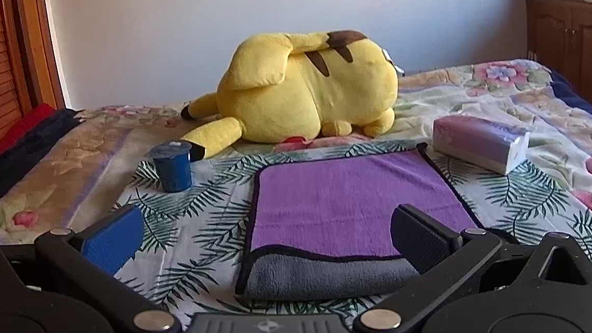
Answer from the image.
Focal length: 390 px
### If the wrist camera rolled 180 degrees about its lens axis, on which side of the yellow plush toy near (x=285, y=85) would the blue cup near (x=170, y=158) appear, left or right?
right

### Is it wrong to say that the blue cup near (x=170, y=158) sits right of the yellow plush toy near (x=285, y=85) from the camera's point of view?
yes

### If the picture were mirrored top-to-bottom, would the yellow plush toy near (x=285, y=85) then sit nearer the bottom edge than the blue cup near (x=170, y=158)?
yes

